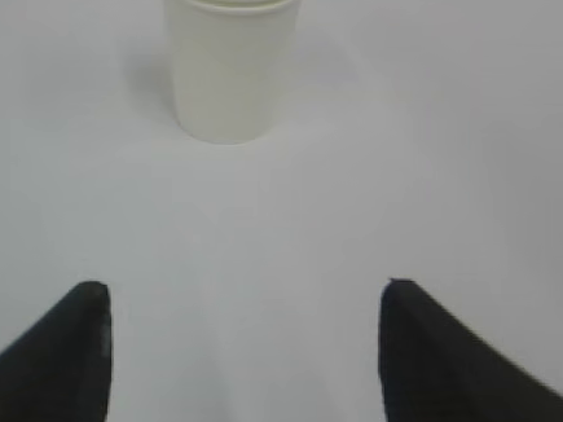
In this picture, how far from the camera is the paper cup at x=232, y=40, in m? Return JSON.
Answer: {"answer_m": 0.27}
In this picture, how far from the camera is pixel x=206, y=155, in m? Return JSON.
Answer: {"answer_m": 0.31}
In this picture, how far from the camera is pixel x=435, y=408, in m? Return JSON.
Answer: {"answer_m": 0.10}
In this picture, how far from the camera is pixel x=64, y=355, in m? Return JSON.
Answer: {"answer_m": 0.09}
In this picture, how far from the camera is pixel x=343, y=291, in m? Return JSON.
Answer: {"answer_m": 0.26}
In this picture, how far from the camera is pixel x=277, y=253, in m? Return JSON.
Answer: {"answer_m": 0.27}
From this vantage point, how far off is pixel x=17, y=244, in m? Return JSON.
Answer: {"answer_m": 0.26}
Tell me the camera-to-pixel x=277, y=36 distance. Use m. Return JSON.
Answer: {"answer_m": 0.28}
